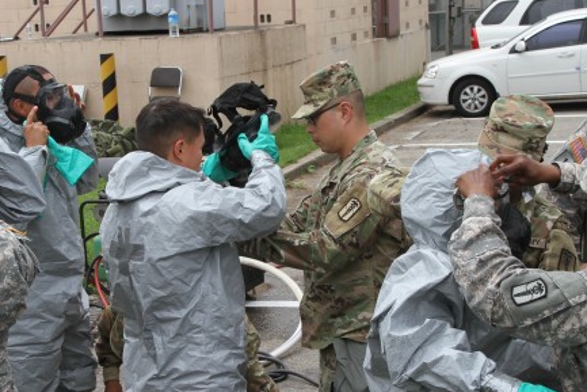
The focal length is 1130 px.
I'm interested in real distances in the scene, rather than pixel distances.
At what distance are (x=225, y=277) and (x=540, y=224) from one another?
1.17 meters

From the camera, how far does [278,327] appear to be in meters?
8.06

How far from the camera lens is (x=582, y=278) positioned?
10.1ft

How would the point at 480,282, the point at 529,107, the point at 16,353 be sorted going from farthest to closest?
1. the point at 16,353
2. the point at 529,107
3. the point at 480,282

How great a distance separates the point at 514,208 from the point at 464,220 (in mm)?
449

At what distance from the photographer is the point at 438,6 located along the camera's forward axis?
99.4 feet

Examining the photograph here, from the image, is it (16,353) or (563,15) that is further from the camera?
(563,15)

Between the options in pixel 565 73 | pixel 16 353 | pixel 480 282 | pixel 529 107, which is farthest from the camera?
pixel 565 73

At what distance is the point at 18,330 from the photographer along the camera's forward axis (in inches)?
188

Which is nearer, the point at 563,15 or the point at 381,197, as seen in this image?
the point at 381,197

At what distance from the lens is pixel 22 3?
18002 mm

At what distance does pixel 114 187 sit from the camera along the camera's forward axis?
167 inches

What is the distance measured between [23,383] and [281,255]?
51.8 inches

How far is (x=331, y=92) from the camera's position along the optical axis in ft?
15.1

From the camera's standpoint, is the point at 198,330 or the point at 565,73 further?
the point at 565,73

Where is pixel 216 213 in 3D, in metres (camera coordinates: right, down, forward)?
(-0.28, 0.06, 4.02)

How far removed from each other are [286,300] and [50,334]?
13.3 ft

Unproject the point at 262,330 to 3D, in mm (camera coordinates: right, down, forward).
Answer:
(-222, 955, 8008)

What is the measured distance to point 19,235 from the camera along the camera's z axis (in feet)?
12.9

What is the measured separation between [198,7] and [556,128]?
533cm

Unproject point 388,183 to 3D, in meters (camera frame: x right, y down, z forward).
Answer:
(0.35, -0.04, 4.15)

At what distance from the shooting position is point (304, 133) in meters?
16.1

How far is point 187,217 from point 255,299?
4.79 meters
